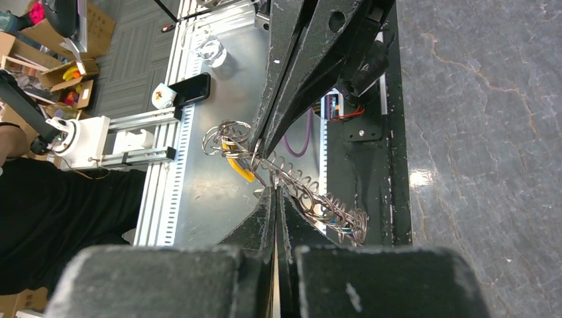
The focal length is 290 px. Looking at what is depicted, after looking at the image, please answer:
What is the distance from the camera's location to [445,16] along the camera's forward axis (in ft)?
1.784

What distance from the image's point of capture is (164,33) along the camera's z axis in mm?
2265

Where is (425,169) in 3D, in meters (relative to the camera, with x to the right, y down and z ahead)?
(0.246, 0.018, 0.482)

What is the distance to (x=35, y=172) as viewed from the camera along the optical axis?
2.681 feet

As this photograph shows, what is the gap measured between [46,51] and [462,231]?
10.858 feet

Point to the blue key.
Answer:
[339,226]

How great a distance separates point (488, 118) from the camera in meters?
0.465

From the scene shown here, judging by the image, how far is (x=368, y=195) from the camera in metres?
0.505

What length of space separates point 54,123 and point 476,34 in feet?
3.238

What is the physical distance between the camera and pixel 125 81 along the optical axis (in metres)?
2.285

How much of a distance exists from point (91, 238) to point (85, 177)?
18.7 centimetres

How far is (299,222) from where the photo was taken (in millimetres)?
95

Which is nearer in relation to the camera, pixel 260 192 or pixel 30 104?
pixel 260 192

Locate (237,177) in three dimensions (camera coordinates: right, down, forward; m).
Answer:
(-0.092, 0.040, 0.626)

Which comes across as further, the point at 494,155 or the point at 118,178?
the point at 118,178

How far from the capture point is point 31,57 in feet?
7.707

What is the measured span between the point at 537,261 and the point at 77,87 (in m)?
3.012

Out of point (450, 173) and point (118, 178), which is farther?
point (118, 178)

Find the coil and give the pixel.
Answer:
(311,199)
